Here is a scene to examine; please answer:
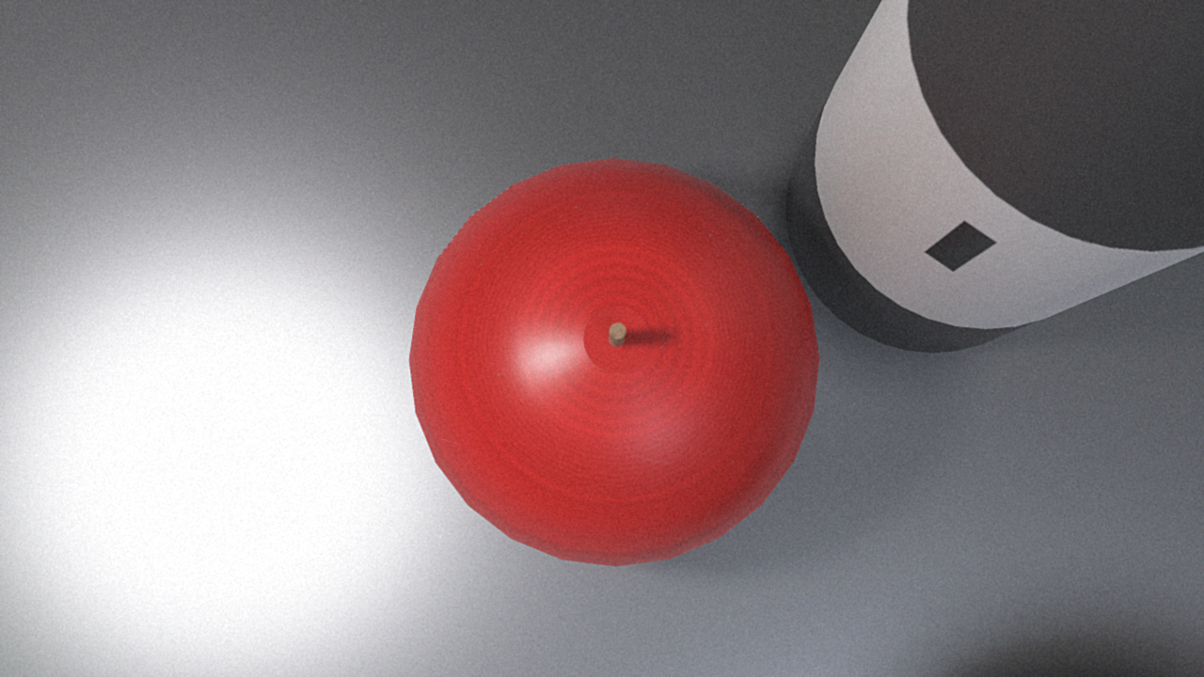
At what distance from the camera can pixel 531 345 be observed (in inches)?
8.76

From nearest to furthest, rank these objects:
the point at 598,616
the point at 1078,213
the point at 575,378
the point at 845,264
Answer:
the point at 1078,213, the point at 575,378, the point at 845,264, the point at 598,616

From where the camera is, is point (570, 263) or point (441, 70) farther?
point (441, 70)

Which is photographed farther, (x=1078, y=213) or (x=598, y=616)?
(x=598, y=616)

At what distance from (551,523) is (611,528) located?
0.01 m

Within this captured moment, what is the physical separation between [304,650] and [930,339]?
139mm

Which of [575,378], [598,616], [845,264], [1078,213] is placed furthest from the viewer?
[598,616]

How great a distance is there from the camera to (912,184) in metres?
0.20

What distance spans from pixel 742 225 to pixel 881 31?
50 millimetres

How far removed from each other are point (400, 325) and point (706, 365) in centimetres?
8.9

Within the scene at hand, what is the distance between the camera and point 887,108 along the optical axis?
194 mm

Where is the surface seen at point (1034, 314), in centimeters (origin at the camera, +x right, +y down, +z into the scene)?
(7.2, -0.4, 23.3)

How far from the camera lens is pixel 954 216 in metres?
0.19

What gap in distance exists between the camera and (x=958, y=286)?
22.0 cm

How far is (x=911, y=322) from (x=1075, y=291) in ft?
0.17

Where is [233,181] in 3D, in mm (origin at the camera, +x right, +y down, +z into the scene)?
(-77, -33, 293)

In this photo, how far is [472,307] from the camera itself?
22.8 cm

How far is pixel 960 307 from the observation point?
23.2 cm

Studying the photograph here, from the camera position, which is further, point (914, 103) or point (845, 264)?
point (845, 264)

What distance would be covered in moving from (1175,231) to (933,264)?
0.06 metres

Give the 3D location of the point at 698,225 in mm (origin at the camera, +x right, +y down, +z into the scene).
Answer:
(16, -19, 230)

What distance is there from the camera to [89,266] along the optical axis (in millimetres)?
291

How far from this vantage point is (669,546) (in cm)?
23.7
